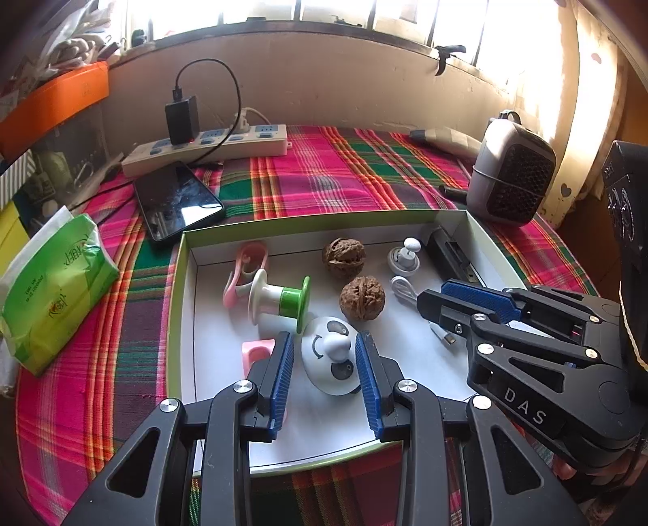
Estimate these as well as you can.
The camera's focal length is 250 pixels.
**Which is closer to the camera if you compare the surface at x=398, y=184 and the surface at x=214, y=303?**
surface at x=214, y=303

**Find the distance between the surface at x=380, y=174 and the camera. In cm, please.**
30.1

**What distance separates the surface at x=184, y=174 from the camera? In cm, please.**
24.6

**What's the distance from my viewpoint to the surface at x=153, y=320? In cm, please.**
14.4

